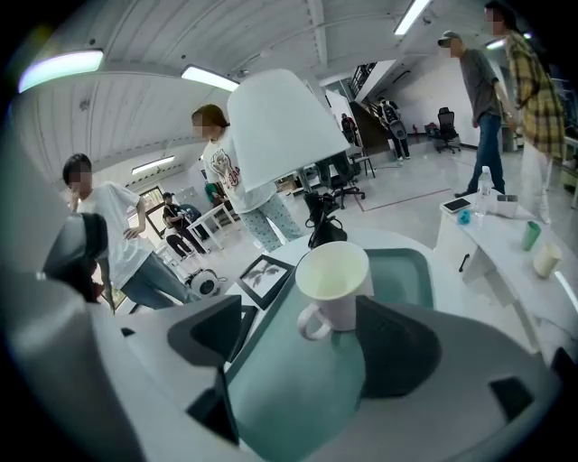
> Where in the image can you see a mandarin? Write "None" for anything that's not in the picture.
None
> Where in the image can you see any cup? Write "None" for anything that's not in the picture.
(334, 279)
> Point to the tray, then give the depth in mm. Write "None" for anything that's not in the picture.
(398, 271), 186 millimeters
